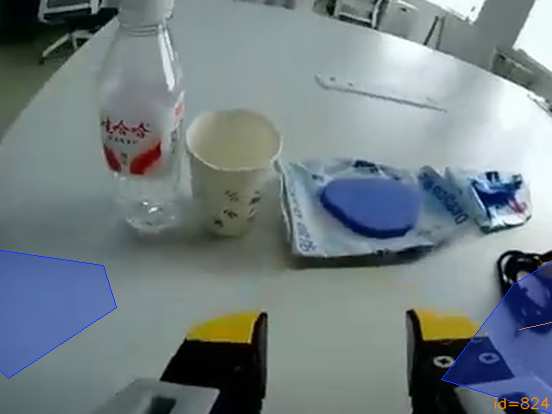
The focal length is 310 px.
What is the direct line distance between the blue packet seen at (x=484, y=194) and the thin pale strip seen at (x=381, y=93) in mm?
About 283mm.
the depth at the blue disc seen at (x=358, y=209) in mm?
About 280mm.
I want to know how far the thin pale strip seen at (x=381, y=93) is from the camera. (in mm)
About 519mm.
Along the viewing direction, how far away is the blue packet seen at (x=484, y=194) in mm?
About 324mm.
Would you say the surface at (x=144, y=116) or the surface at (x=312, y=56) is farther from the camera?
The surface at (x=312, y=56).
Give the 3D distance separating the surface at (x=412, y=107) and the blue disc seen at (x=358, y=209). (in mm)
About 343mm.
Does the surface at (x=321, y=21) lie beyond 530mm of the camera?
Yep.
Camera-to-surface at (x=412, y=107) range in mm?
About 513mm.
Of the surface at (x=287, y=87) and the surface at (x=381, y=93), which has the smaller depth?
The surface at (x=287, y=87).
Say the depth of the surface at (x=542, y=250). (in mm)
About 303mm.
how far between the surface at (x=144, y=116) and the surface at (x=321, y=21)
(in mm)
About 899mm.
